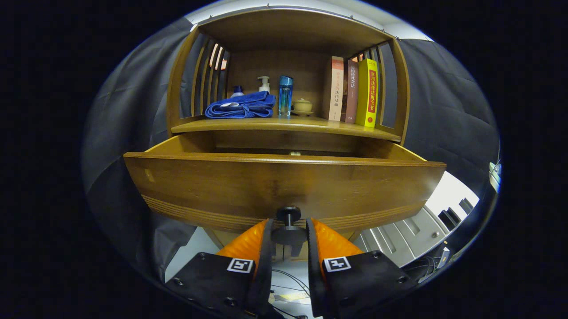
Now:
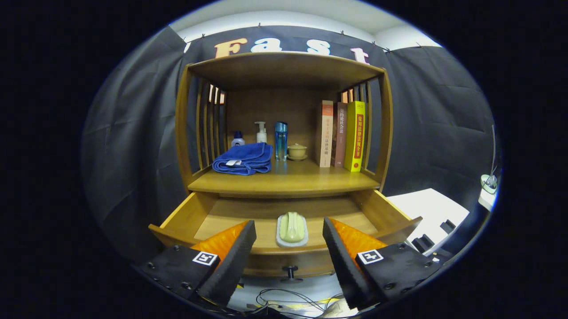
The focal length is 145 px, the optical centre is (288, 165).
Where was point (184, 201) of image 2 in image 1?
[166, 141]
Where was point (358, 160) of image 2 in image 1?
[373, 115]
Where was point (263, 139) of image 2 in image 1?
[266, 91]
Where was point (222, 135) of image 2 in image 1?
[221, 91]
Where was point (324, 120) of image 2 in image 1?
[334, 73]
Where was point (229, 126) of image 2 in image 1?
[230, 83]
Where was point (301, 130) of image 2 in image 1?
[308, 89]
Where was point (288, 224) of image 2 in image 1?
hidden
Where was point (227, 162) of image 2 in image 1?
[222, 104]
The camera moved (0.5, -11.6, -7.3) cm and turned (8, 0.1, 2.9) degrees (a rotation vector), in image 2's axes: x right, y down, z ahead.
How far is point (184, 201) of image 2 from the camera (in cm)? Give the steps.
In image 1: (166, 141)
Lens distortion: too large to triangulate
Depth ≈ 28.8 cm
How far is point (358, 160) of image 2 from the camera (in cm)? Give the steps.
In image 1: (373, 115)
Lens distortion: too large to triangulate
Depth ≈ 46.8 cm
